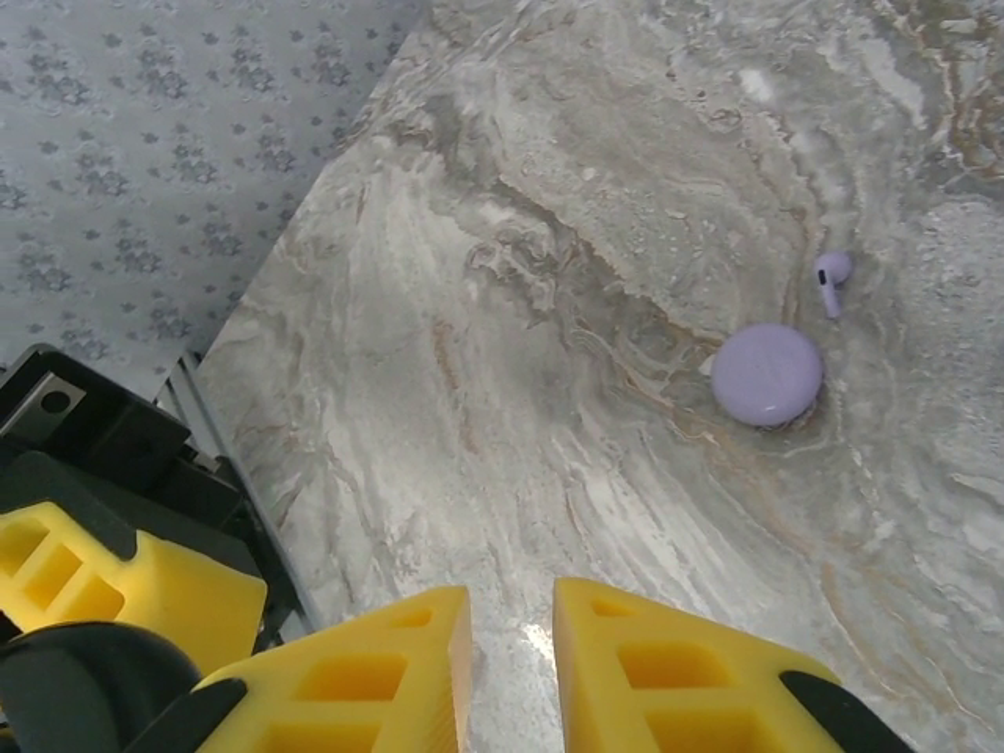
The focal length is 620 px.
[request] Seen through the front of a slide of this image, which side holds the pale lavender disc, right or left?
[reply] Right.
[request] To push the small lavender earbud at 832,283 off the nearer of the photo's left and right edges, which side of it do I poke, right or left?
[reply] Left.
